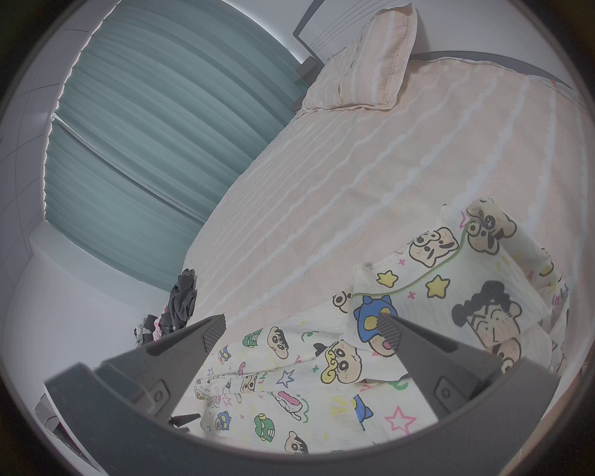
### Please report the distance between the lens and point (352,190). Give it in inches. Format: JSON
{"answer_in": 9.9}

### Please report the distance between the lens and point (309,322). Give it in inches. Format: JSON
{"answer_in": 7.5}

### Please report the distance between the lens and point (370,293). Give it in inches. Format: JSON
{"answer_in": 5.5}

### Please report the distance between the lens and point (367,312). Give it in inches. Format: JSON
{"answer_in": 5.0}

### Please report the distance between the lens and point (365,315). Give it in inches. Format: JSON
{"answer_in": 4.9}

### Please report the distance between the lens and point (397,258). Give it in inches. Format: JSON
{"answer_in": 6.2}

